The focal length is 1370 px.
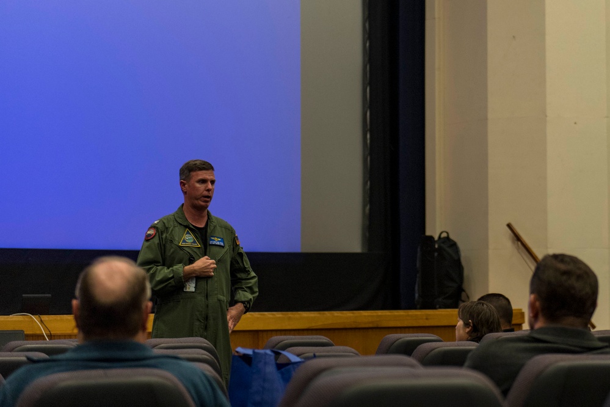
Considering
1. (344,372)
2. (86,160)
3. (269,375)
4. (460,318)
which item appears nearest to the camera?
(344,372)

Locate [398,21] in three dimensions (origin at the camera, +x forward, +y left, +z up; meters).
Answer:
(11.68, -0.80, 1.56)

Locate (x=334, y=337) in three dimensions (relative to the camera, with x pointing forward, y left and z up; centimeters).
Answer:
(933, -20, -91)

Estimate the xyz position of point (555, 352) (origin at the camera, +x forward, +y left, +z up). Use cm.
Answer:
(323, -59, -35)

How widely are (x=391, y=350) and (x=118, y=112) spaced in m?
6.25

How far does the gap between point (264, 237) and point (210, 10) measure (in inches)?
72.8

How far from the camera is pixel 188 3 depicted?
35.0 ft

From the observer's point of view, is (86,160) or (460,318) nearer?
(460,318)

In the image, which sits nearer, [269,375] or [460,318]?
[269,375]

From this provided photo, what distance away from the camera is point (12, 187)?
9712 millimetres

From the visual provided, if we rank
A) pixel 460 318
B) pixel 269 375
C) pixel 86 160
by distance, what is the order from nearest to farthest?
pixel 269 375 → pixel 460 318 → pixel 86 160

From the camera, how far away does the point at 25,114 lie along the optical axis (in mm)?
9829

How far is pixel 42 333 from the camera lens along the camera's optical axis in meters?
7.99

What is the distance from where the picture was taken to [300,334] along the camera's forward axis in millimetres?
8990

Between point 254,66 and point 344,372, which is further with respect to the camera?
point 254,66

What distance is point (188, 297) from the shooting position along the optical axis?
6378 mm

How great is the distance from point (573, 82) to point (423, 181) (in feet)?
5.36

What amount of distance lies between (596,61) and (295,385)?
891 centimetres

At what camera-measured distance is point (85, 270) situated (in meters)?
2.76

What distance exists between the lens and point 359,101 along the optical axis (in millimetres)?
11671

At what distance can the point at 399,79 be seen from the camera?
11.6 meters

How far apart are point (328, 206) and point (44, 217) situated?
261 centimetres

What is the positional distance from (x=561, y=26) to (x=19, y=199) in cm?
443
